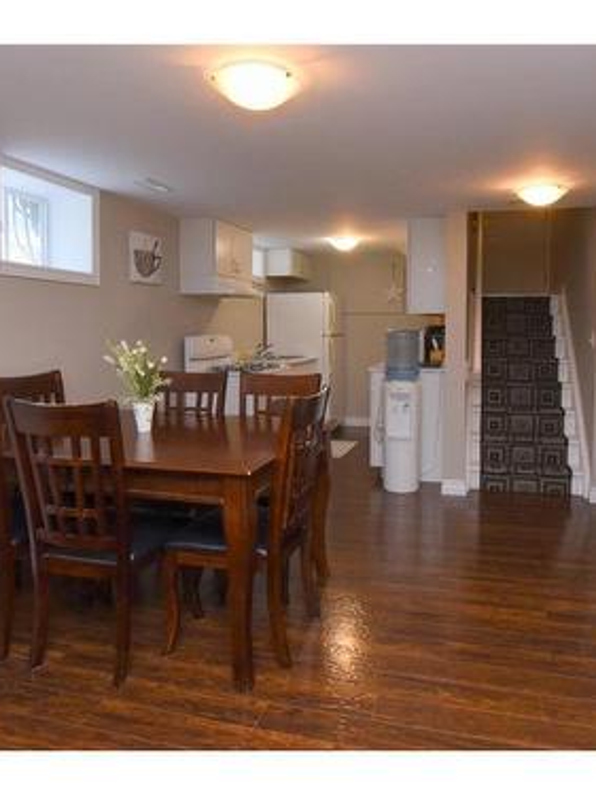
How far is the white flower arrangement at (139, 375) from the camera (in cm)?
291.2
